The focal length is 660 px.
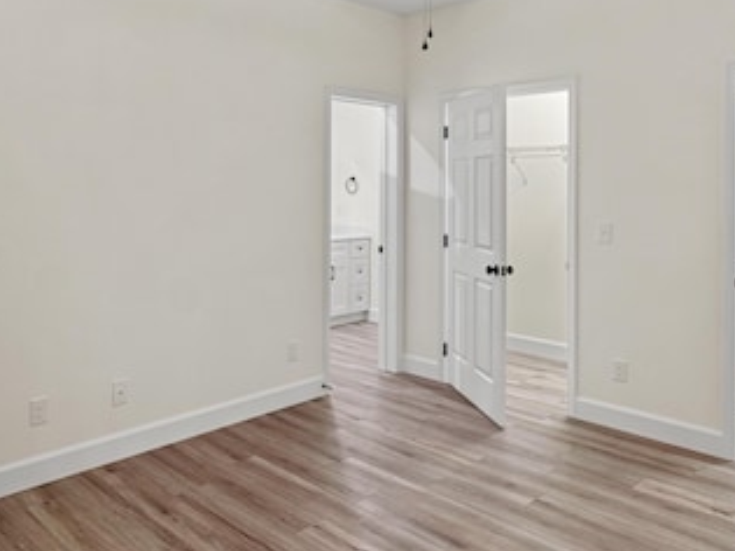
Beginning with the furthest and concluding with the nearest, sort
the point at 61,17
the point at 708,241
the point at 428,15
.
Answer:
the point at 428,15, the point at 708,241, the point at 61,17

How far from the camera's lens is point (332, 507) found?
3156 millimetres

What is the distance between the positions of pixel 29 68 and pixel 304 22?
1.89 m

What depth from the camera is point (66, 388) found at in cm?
335

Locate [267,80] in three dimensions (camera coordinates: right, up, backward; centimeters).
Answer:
(-65, 125, -408)

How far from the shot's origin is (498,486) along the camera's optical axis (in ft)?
11.3

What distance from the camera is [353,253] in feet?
23.0

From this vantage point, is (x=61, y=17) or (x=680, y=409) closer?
(x=61, y=17)

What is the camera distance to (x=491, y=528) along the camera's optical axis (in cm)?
303

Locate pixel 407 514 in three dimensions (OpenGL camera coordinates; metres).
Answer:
(0.16, -1.03, -3.12)

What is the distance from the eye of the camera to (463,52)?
4650 millimetres

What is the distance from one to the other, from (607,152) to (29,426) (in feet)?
11.6

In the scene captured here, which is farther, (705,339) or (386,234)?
(386,234)

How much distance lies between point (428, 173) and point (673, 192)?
175cm

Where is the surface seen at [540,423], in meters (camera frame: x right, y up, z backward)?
(1.04, -0.87, -4.29)

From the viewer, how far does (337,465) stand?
11.8 feet

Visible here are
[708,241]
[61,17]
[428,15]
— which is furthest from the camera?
[428,15]

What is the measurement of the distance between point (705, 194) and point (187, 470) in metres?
3.13

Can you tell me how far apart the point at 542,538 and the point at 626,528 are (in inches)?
15.3

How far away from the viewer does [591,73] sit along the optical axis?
160 inches

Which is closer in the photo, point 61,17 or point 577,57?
point 61,17

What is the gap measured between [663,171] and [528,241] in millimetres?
2046

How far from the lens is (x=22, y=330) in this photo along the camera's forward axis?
3135 millimetres
